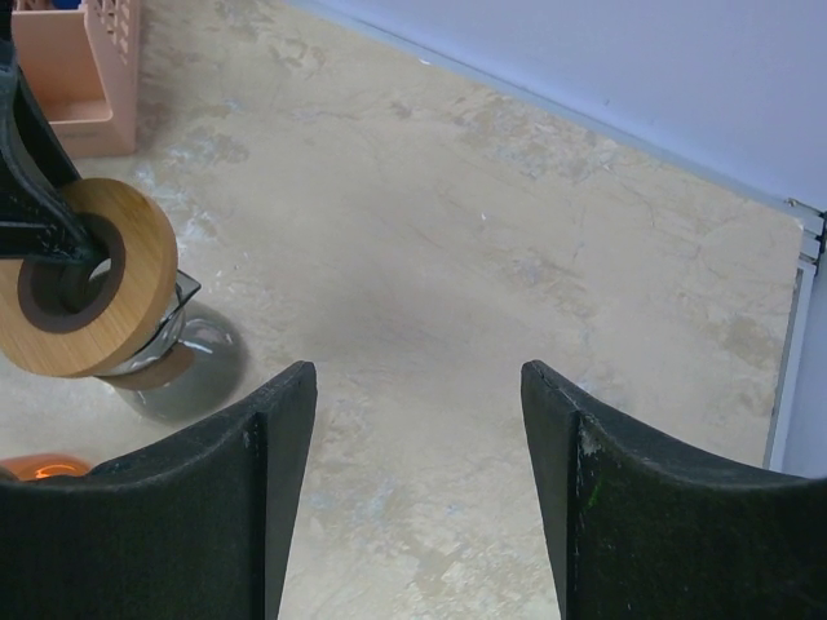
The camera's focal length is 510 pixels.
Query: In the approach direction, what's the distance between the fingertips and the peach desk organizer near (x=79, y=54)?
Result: approx. 13.6 in
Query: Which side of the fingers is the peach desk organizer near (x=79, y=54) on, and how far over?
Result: 11.0 in left
